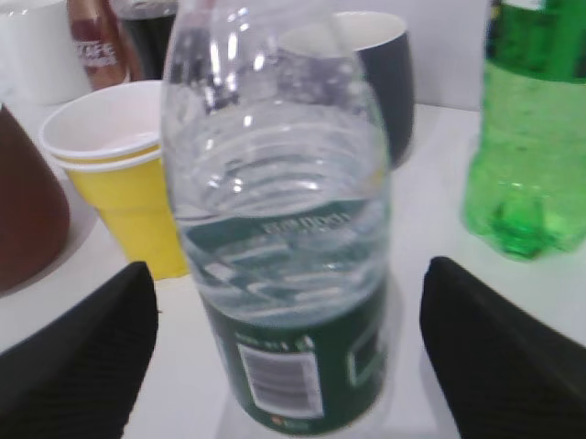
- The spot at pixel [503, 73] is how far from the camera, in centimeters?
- About 17.7 cm.
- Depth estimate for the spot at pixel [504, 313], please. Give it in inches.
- The depth is 3.5 in.
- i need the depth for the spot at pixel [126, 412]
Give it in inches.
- I'd say 4.1 in.
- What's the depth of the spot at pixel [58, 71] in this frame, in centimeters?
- The spot at pixel [58, 71] sits about 42.8 cm away.
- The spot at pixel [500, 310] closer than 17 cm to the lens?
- yes
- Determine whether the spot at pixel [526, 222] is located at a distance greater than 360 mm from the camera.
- no
